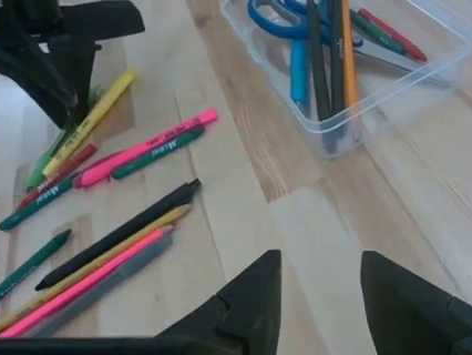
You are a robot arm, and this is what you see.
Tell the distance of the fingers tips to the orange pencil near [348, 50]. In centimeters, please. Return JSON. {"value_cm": 22.2}
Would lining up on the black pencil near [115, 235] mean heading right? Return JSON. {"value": false}
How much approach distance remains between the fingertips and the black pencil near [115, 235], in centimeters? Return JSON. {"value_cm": 14.8}
